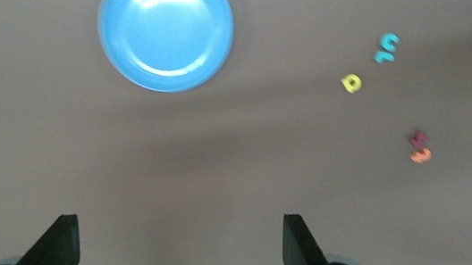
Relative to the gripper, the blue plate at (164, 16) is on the left.
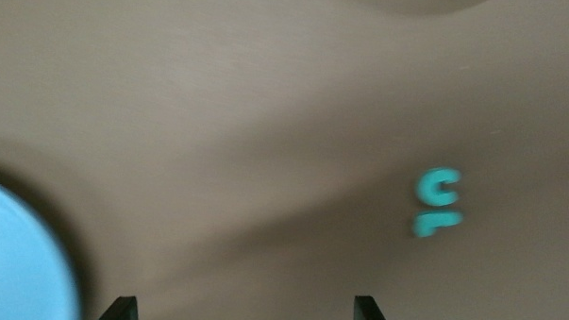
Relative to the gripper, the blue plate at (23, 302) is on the left.
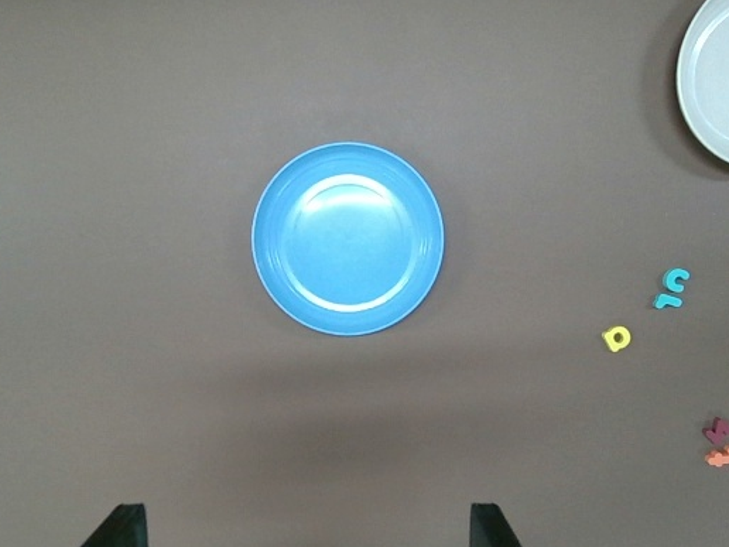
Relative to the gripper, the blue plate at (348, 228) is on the right.
